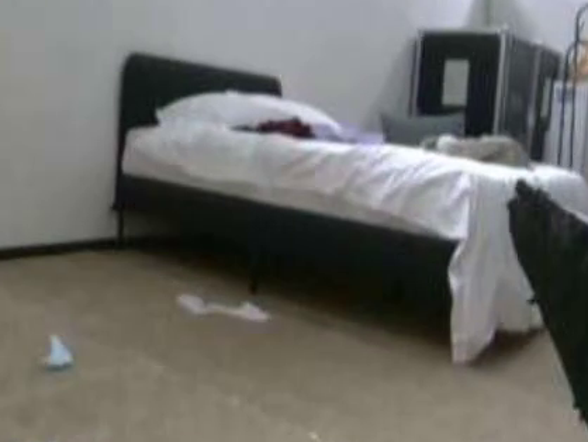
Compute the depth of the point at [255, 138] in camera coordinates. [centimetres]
Looks like 327.4 centimetres.
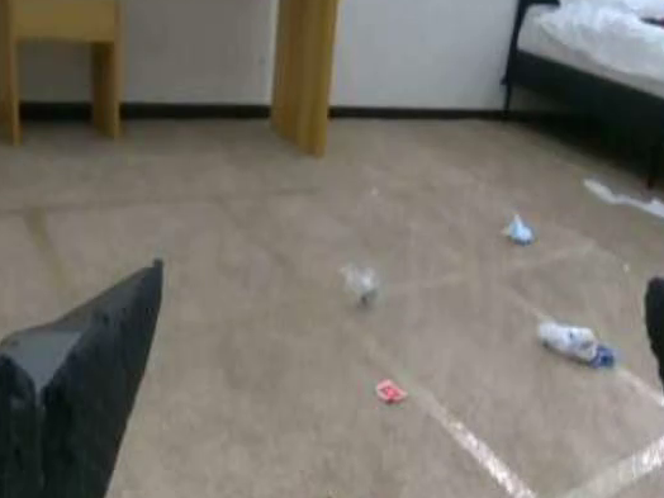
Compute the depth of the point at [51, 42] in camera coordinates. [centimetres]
Looks like 226.7 centimetres.
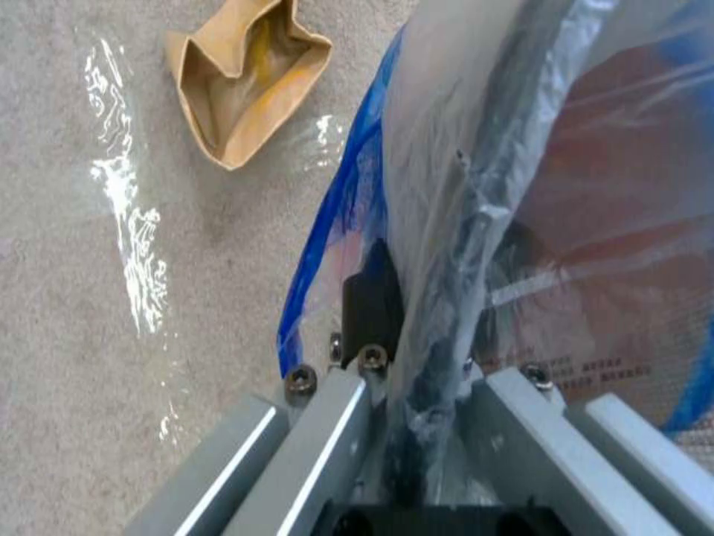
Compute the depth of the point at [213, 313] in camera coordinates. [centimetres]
Looks like 39.7 centimetres.
